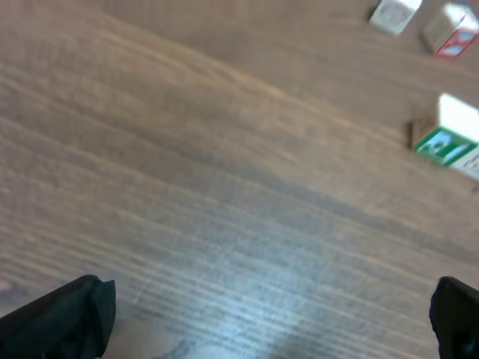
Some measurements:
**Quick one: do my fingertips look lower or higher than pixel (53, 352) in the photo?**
Higher.

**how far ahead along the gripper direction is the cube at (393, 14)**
245 millimeters.

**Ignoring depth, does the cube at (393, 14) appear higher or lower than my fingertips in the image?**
Higher.

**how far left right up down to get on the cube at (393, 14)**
116 millimeters right, then 79 millimeters up.

